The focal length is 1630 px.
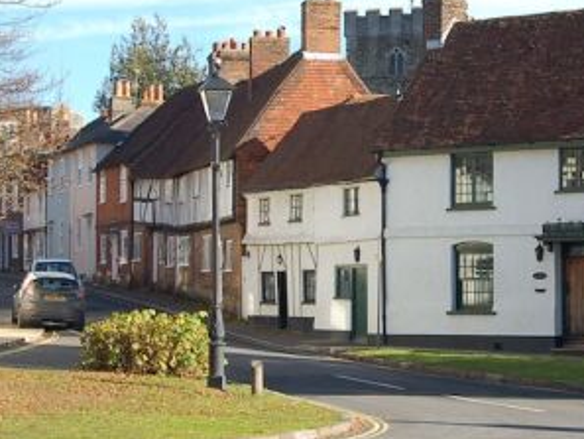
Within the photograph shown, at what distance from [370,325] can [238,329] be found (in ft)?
23.8

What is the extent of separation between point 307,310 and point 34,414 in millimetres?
30213

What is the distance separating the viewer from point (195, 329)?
27591 millimetres

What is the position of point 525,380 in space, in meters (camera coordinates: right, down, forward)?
(4.87, 3.35, 33.85)

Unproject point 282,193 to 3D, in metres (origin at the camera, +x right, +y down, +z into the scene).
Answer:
(-0.33, -0.85, 54.32)

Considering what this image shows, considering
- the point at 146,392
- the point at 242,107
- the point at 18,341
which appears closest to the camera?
the point at 146,392

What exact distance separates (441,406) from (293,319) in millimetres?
25286

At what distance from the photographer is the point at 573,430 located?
2345 cm

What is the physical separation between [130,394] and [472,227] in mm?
20620

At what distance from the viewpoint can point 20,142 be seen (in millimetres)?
24608

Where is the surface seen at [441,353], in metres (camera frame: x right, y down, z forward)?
(3.71, 3.32, 40.47)

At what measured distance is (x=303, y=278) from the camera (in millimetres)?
52548

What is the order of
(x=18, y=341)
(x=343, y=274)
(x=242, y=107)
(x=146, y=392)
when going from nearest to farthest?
(x=146, y=392) → (x=18, y=341) → (x=343, y=274) → (x=242, y=107)

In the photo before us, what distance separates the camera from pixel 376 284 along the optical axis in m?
46.6

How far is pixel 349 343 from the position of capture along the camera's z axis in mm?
46798

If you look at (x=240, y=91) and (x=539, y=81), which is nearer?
(x=539, y=81)

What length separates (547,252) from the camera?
4194 cm

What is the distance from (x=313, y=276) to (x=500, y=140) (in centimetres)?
1084

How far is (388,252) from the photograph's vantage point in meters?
45.8

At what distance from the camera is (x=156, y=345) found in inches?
1082

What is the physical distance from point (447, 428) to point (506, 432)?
38.0 inches

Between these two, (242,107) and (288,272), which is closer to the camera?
(288,272)

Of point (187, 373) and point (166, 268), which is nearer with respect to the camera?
point (187, 373)
